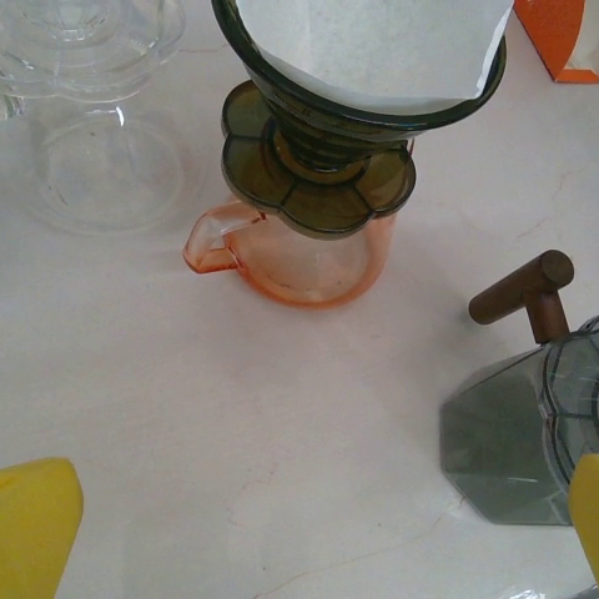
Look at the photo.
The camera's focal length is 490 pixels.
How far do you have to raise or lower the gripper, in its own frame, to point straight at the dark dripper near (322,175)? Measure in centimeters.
up 2.6 centimeters
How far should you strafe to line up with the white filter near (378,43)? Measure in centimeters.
right 2.3 centimeters
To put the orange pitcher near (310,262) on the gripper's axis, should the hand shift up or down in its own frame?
down
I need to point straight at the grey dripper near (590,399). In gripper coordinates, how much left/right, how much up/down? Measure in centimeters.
right 10.9 centimeters, then down 5.1 centimeters
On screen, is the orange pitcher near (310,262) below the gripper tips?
no
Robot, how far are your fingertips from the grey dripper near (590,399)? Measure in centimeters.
15.2 centimeters
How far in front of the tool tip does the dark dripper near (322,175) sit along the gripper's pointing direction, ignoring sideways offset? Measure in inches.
6.2 inches
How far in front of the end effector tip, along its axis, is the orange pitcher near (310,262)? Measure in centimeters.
22.1 centimeters
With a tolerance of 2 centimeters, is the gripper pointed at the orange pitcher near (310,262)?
no
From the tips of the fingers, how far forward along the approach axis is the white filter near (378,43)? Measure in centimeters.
15.7 centimeters
